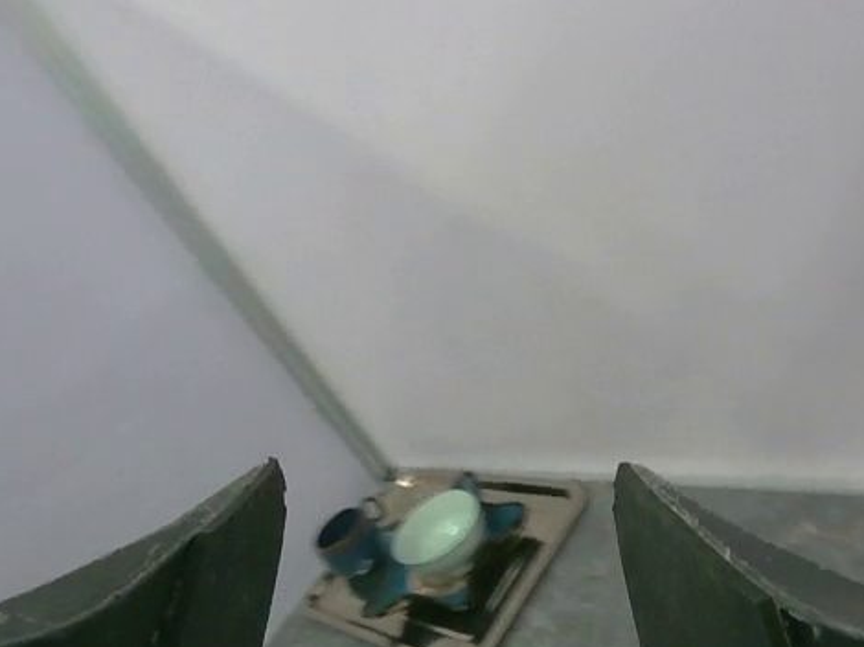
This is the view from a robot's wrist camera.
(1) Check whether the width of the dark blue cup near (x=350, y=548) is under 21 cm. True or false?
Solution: true
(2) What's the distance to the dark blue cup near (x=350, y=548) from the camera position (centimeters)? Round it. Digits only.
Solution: 90
